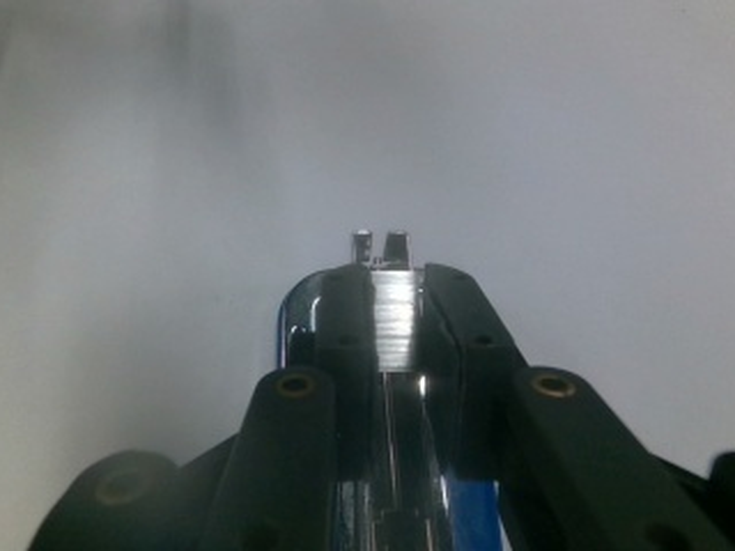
foreground pick, pixel (676, 148) vs pixel (40, 471) - Pixel (40, 471)
closer to viewer pixel (409, 407) vs pixel (217, 26) - Pixel (409, 407)
pixel (269, 166) camera depth - 0.19 m
pixel (623, 51) depth (from camera) - 0.24 m
